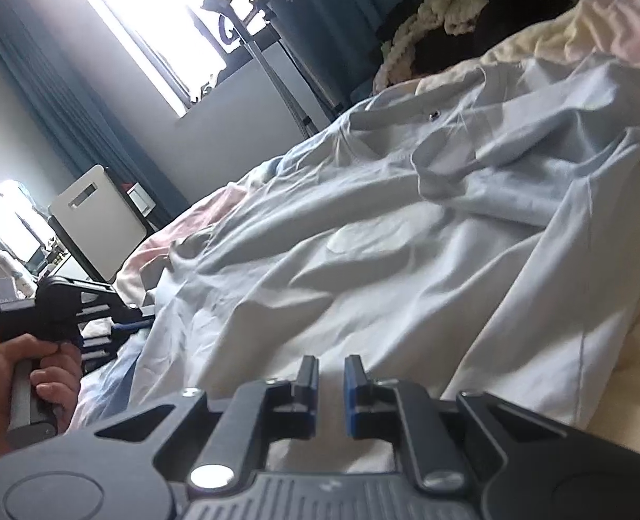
(1) Depth to the spot at <423, 98>, please.
Solution: 43.5 centimeters
(2) Does the photo show a metal stand?
Solution: Yes
(3) At what distance from the camera does the spot at <416, 249> appear?
Solution: 24.5 centimeters
(4) Is distance camera to the pale blue-white shirt at <390, 260> smaller than 10 centimeters? If something is missing from the image, reply "can't see it".
Solution: No
